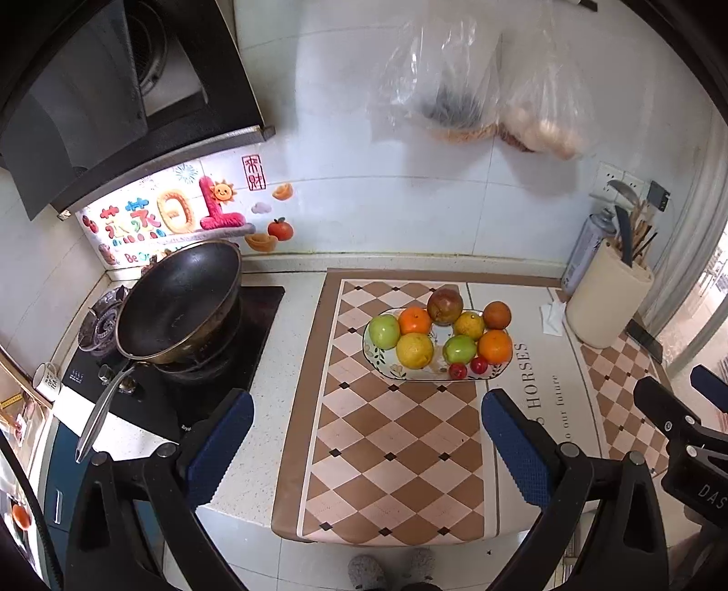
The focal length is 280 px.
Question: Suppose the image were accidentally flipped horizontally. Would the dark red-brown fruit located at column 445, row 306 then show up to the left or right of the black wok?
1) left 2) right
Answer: 1) left

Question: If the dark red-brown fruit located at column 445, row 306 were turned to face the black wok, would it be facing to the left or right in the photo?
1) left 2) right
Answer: 1) left

